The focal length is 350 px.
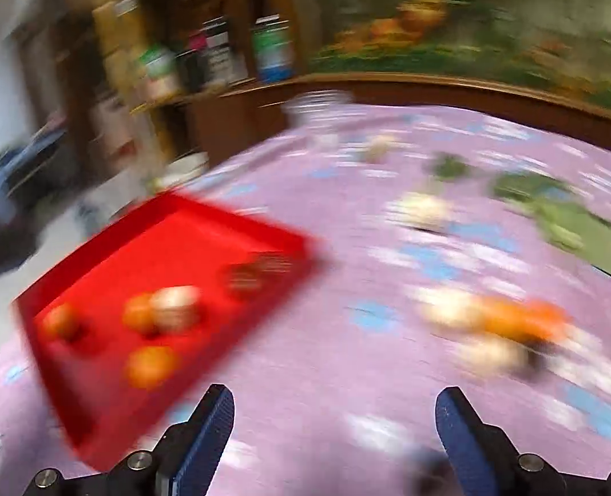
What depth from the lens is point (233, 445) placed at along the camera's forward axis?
0.585 feet

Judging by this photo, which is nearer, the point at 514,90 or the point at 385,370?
the point at 385,370

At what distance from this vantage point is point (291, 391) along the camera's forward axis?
0.670ft

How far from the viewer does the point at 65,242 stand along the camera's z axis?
2286mm

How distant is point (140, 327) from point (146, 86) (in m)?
2.058

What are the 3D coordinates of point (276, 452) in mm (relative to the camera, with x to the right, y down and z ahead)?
(-18, 113, 172)

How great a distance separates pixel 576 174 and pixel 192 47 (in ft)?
6.875

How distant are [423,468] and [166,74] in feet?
6.758

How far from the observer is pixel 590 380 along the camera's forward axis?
161mm

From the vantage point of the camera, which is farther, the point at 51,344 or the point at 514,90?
the point at 514,90

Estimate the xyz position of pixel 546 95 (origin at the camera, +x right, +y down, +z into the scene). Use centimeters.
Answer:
(82.1, -57.7, 94.4)

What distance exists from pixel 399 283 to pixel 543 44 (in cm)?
126.6

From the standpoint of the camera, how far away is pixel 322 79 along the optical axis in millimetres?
1378

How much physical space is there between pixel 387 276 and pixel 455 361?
96 millimetres

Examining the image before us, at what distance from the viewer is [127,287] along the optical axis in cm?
31.2

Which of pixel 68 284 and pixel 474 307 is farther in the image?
pixel 68 284

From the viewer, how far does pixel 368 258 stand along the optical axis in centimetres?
29.8

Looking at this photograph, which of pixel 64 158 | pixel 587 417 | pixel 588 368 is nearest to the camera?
pixel 587 417

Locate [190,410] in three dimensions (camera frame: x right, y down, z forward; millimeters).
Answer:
(-77, 103, 202)

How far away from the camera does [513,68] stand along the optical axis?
101.0 cm

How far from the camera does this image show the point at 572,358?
0.585 feet

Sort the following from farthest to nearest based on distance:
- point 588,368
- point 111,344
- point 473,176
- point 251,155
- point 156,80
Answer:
point 156,80, point 251,155, point 473,176, point 111,344, point 588,368

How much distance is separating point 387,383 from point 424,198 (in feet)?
0.603
